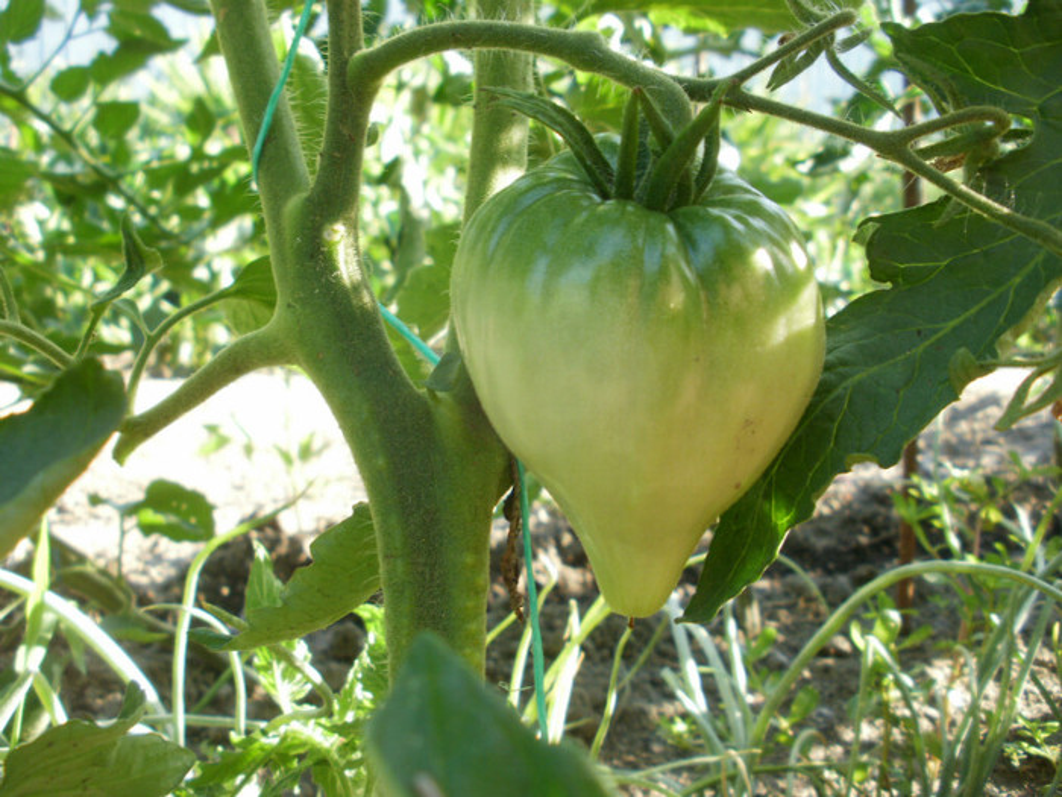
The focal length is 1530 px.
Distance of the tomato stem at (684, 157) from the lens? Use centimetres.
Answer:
It's 33.2 cm away.
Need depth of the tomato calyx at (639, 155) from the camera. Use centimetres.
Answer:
Somewhere near 36.0 cm.
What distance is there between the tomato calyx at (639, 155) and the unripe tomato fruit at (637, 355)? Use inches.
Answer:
The distance is about 2.4 in.
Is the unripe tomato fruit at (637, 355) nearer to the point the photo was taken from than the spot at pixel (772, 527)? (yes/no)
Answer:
Yes
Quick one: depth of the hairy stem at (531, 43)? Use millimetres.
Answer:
That's 350 mm.
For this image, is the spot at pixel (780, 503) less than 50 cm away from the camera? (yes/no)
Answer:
Yes
